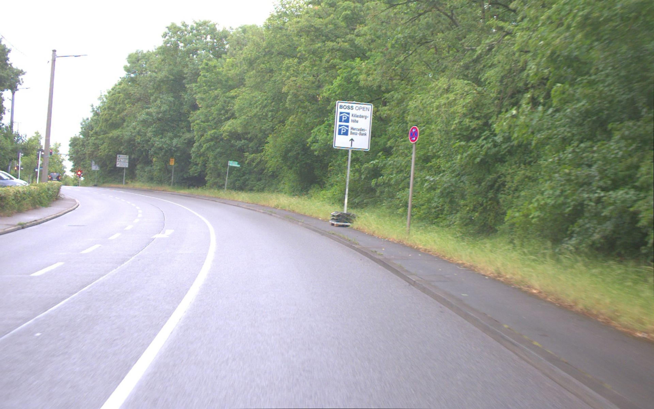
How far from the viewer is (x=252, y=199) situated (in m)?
77.5

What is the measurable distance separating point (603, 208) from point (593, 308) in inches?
246

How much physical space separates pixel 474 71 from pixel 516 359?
22581mm

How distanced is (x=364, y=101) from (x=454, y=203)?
14774 mm

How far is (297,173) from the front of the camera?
74.3 meters

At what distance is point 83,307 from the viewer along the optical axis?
1404cm

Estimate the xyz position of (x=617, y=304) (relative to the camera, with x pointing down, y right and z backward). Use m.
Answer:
(1.15, 3.24, -12.92)

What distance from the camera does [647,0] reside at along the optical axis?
1651cm

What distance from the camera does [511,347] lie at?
11.0 meters

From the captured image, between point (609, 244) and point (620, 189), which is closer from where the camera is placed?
point (620, 189)

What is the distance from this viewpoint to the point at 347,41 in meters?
51.8

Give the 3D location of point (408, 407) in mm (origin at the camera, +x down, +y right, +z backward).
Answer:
(1427, 585, -8120)

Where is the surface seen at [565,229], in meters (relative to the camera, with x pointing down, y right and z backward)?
(0.59, 4.85, -23.46)

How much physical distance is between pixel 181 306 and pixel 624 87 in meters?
10.4

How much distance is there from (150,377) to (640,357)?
13.9 ft

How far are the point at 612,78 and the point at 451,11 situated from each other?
15450 mm

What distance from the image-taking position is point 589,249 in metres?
21.5

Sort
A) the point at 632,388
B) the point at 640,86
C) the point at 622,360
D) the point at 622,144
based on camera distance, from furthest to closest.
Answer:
the point at 640,86 → the point at 622,144 → the point at 622,360 → the point at 632,388

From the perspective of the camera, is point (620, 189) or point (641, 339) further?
point (620, 189)

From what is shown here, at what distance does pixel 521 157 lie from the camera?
3004 centimetres

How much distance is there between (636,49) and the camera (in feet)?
62.5

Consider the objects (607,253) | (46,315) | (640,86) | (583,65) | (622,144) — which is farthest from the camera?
(583,65)
